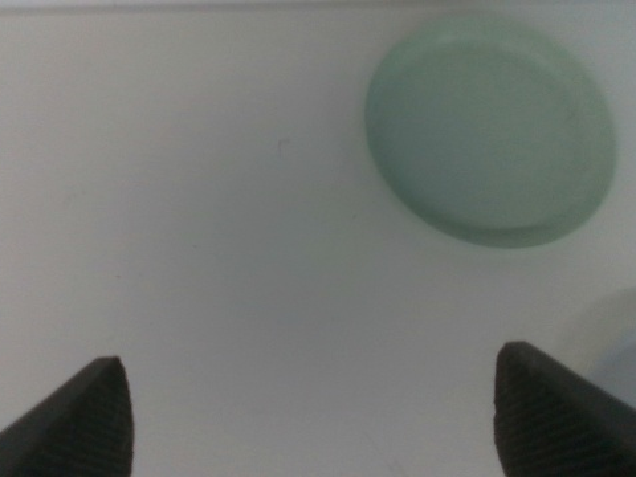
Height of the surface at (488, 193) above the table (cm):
0.0
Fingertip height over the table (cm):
26.6
